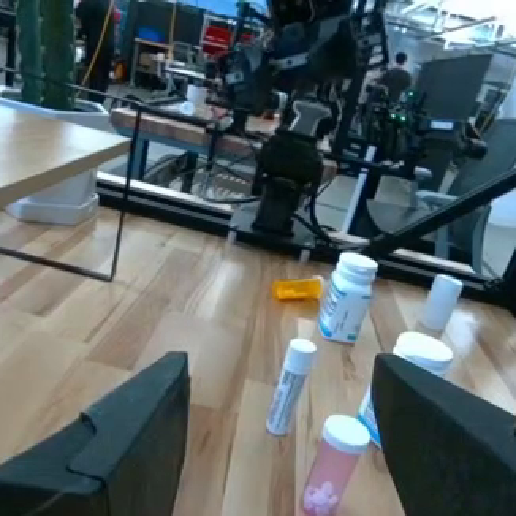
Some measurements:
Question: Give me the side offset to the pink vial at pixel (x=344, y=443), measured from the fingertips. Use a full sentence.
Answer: The side-to-side move that centers the gripper on the pink vial at pixel (x=344, y=443) is 4.5 cm to the right.

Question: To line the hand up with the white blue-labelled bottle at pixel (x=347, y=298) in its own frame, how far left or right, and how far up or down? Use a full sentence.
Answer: It's 9.1 cm to the right and 12.7 cm down in the gripper's frame.

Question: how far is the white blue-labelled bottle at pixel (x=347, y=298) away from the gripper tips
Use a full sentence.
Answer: The gap between the jaw tips and the white blue-labelled bottle at pixel (x=347, y=298) is about 41.1 cm.

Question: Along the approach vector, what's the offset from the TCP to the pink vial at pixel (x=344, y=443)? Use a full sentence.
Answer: The approach depth from the fingertips to the pink vial at pixel (x=344, y=443) is about 14.0 cm.

